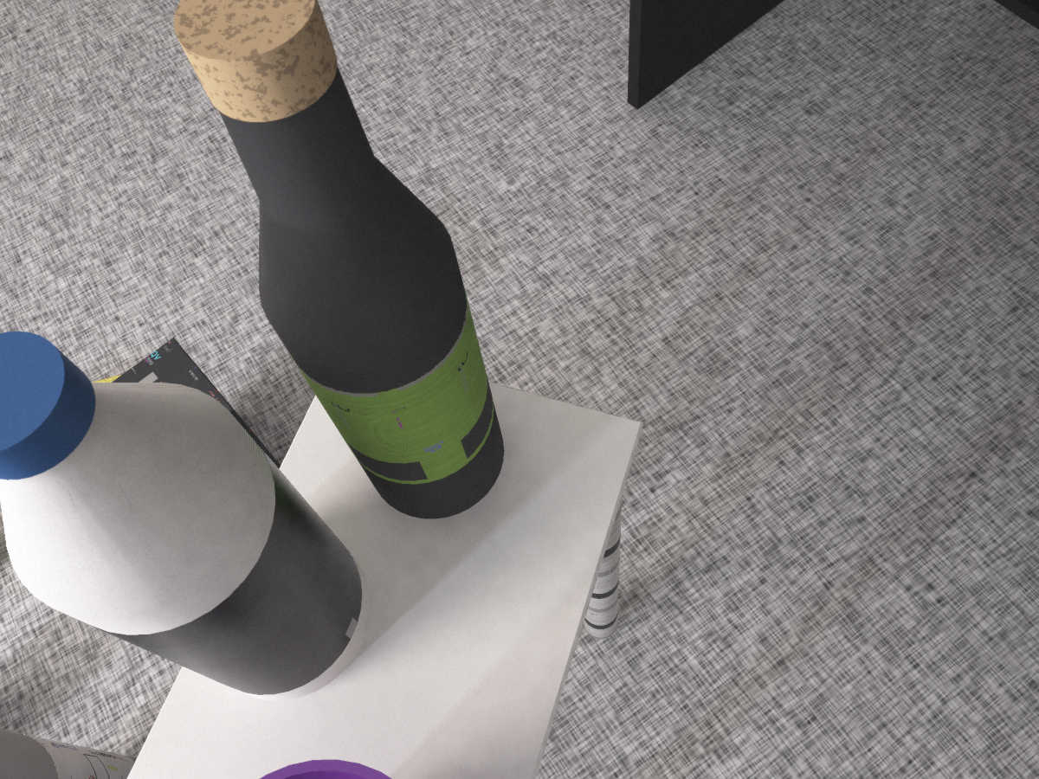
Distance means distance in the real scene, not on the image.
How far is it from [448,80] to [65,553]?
0.78m

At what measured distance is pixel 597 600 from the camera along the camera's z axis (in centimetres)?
53.5

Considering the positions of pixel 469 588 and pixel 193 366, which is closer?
pixel 469 588

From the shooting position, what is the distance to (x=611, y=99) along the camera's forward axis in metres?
0.87

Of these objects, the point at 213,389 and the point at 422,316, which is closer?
the point at 422,316

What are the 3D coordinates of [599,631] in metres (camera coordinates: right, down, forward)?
(0.055, 0.167, 0.609)

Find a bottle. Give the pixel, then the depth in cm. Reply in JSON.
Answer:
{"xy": [170, 528], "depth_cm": 21.8}

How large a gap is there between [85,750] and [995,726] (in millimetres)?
576

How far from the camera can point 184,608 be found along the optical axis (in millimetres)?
233

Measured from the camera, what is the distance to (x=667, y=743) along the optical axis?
594 mm

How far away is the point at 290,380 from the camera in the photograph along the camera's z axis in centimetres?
75.4

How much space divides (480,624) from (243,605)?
12.1cm

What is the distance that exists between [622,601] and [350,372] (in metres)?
0.43

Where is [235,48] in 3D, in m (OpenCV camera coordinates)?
(-0.057, -0.069, 0.178)

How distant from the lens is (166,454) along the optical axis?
0.22 meters

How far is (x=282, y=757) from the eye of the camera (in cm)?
33.4

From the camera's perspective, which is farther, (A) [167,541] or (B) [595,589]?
(B) [595,589]

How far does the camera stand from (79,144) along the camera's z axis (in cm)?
91.0
